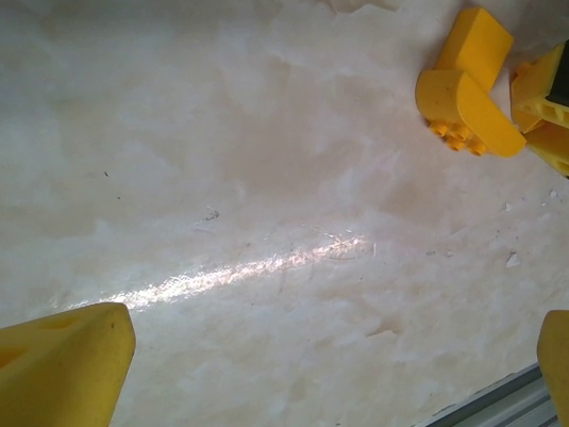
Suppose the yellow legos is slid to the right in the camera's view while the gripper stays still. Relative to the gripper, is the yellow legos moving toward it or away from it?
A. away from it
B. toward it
A. away from it
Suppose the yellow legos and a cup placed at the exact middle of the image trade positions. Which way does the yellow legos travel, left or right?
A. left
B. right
A. left
